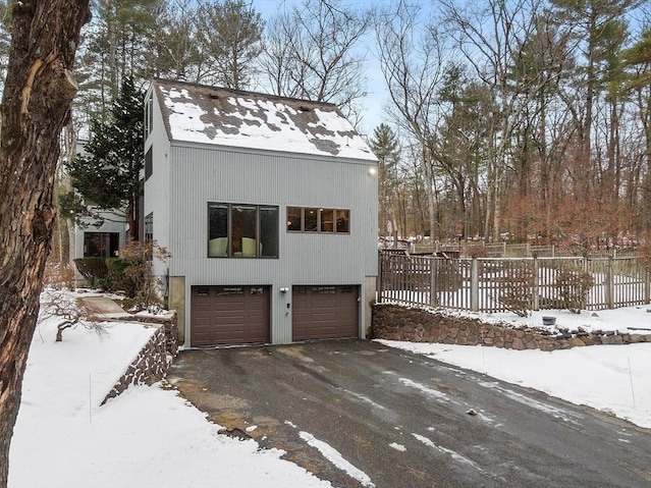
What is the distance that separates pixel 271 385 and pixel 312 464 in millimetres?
3297

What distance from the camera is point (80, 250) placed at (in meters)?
20.3

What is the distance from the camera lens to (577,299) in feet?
35.0

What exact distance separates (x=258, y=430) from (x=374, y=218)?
9.31 m

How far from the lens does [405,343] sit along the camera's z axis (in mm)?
12073

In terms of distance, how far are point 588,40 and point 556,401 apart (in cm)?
2324

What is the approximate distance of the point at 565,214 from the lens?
68.1 feet

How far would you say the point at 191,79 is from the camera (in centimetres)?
2234

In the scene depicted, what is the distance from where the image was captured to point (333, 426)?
5891 mm

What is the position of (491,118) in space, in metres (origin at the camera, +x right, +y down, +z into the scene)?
(9.93, -7.50, 27.45)

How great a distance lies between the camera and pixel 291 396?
284 inches

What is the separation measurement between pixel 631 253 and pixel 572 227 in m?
3.11

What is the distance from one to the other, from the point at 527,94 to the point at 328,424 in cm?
2531

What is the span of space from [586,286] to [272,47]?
18.8 m

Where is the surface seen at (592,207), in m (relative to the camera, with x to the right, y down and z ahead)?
(11.51, -1.58, 19.79)

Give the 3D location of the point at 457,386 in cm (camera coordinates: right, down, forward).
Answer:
(227, 245, 786)

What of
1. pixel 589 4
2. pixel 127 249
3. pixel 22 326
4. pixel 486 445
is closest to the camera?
pixel 22 326

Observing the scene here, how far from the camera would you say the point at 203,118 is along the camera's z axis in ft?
43.4

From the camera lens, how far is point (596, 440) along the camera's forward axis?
5.54m

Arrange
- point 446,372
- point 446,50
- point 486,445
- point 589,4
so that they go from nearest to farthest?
point 486,445
point 446,372
point 589,4
point 446,50

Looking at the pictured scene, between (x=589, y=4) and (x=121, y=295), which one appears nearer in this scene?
(x=121, y=295)

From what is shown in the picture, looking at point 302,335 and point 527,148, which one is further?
point 527,148
